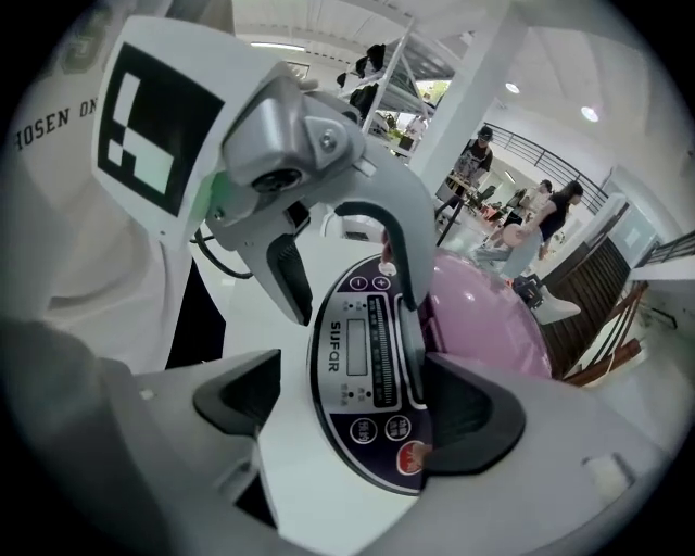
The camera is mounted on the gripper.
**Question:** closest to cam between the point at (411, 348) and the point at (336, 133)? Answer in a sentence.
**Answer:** The point at (336, 133) is nearer.

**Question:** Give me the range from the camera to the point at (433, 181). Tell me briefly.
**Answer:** Somewhere near 112.4 cm.

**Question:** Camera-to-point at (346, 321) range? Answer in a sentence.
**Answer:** Its depth is about 11.9 cm.

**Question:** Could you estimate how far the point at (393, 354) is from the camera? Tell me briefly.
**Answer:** Roughly 10.3 cm.

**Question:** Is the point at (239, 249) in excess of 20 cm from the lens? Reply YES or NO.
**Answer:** NO

